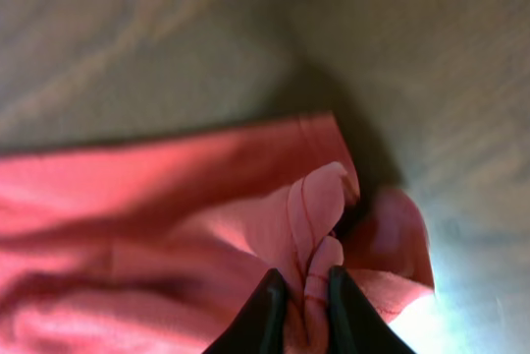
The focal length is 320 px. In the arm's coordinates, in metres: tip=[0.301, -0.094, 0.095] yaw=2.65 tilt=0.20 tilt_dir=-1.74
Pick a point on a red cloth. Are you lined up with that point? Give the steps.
Red cloth: at (144, 229)
Where the gripper would land: (316, 191)
Offset right in the image ≈ -0.116 m
Offset up in the image ≈ -0.031 m
Image right, in the arm's axes = (cos(yaw), sin(yaw)) = (cos(2.65), sin(2.65)) = (-0.882, 0.472)
Image up, in the arm's axes = (-sin(yaw), cos(yaw)) = (-0.472, -0.882)
Move = offset right × image right + offset up × image up = -0.116 × (-0.882, 0.472) + (-0.031) × (-0.472, -0.882) = (0.117, -0.027) m
Goal = tip + move = (0.301, -0.094) + (0.117, -0.027) = (0.418, -0.121) m
Length of the move = √(0.117² + (-0.027)²) = 0.120 m
Lined up (within 0.02 m)? 0.120 ≥ 0.02, so no
